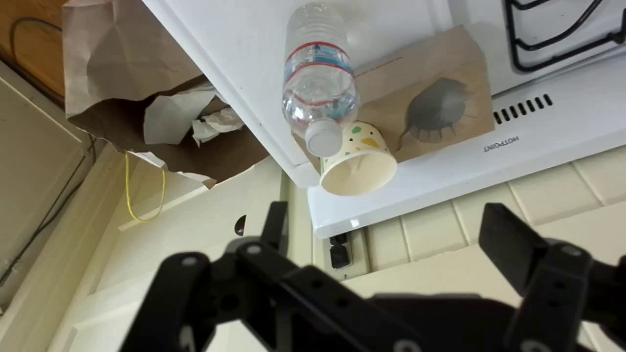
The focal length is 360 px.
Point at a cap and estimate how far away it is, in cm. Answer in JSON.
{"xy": [323, 135], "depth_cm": 23.9}
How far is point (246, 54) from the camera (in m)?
0.425
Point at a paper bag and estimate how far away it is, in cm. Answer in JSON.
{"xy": [129, 66], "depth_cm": 57.7}
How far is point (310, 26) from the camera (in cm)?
31.6
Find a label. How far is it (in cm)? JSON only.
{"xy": [318, 53], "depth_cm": 27.1}
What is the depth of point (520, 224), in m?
0.133
